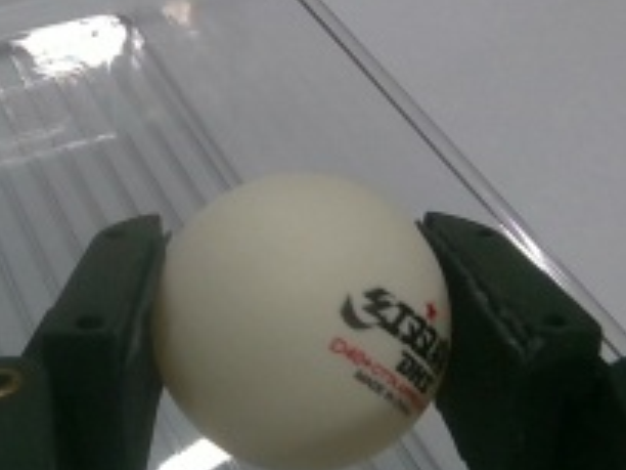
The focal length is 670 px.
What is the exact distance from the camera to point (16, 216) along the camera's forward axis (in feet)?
0.608

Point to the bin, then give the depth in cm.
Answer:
(19, 136), 20.1 cm

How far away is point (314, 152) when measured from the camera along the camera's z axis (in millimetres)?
226

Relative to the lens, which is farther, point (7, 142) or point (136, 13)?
point (136, 13)

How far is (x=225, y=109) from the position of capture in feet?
0.749

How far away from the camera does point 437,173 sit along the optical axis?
234 millimetres

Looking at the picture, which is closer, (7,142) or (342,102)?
(7,142)

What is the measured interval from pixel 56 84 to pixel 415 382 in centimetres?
18.1

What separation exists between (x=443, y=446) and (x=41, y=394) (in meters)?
0.133

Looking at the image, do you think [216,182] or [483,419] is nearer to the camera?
[483,419]

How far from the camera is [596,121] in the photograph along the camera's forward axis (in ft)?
0.885

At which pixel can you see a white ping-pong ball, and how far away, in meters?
(299,321), 0.076 meters

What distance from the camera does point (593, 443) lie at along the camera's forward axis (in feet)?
0.242

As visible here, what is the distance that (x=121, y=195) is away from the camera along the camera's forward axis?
198mm

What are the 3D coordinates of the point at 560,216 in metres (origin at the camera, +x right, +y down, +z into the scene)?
(0.082, -0.006, 0.236)

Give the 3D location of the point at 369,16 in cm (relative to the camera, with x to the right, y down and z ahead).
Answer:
(2.2, -8.9, 27.6)

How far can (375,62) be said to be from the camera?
26.0cm

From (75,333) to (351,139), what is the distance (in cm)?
17.4
